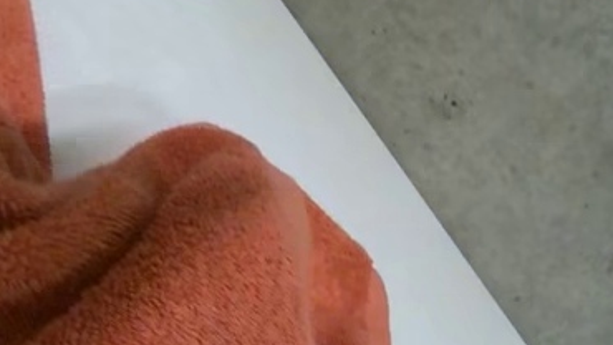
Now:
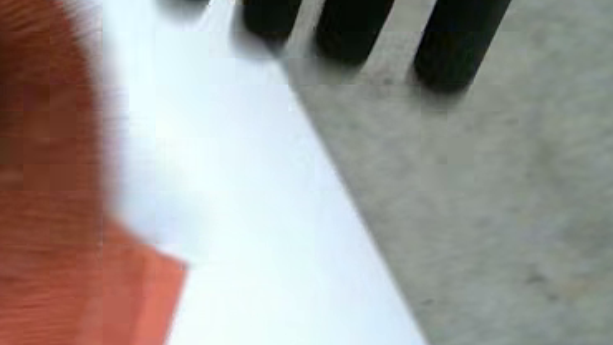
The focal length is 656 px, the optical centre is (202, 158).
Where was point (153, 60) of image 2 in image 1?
[252, 117]
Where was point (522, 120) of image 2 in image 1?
[584, 124]
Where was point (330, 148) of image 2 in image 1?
[407, 168]
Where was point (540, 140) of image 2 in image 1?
[603, 140]
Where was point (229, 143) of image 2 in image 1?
[324, 179]
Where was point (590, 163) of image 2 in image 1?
out of view
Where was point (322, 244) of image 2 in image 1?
[414, 257]
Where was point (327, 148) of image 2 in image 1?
[404, 169]
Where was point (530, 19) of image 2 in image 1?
[579, 33]
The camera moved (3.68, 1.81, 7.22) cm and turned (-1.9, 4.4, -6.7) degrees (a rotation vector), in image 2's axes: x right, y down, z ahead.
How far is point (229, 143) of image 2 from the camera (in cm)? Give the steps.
Same point in image 1: (324, 179)
Lens distortion: small
Without the rotation = (324, 179) rotated by (1.9, -4.4, 6.7) degrees = (271, 168)
Parallax in x = 271 - 229 = 42 px
Pixels from centre = 271 - 202 = 69 px
Depth = (focal length · move right - pixels from centre · move ahead) / parallax = (656 · 3.68 - 69 · 7.22) / 42 = (2414.08 - 498.18) / 42 = 1915.9 / 42 = 45.6 cm
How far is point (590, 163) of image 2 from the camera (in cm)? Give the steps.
Same point in image 1: out of view, so can't triangulate
Depth ≈ 49.8 cm
